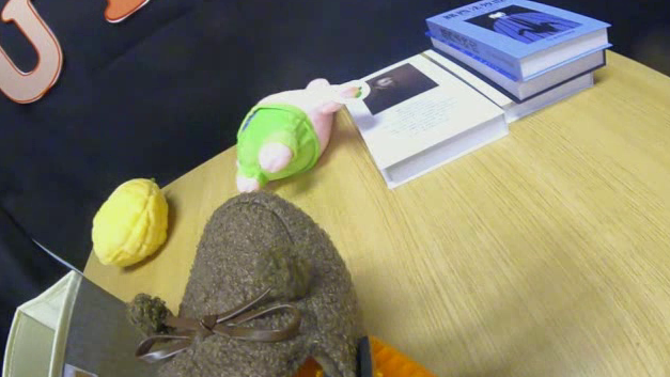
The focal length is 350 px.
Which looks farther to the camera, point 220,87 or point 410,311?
point 220,87

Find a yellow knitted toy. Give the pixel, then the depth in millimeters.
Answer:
(130, 221), 478 millimeters

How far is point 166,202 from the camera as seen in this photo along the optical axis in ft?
1.827

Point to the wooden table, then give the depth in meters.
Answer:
(596, 247), 0.227 meters

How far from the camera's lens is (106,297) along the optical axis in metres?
0.262

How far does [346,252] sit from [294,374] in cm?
24.6

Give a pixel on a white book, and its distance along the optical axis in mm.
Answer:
[431, 116], 390 mm

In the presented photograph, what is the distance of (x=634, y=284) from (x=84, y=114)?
3.200 ft

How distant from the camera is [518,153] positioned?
1.090 feet

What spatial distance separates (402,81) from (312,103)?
149 millimetres

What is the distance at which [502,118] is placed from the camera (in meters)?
0.344

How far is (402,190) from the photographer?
371 millimetres

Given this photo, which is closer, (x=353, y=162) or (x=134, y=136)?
(x=353, y=162)

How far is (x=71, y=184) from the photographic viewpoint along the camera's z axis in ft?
2.456

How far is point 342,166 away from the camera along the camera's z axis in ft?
1.472

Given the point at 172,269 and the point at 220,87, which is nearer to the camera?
the point at 172,269

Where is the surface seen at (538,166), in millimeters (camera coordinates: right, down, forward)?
(204, -27, 311)

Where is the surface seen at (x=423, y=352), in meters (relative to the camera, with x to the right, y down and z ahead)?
(0.069, 0.148, 0.241)

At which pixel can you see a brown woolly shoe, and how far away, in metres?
(259, 298), 0.124 metres

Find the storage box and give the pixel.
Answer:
[39, 375]

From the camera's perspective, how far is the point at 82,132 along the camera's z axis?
0.671 m

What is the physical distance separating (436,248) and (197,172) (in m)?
0.496
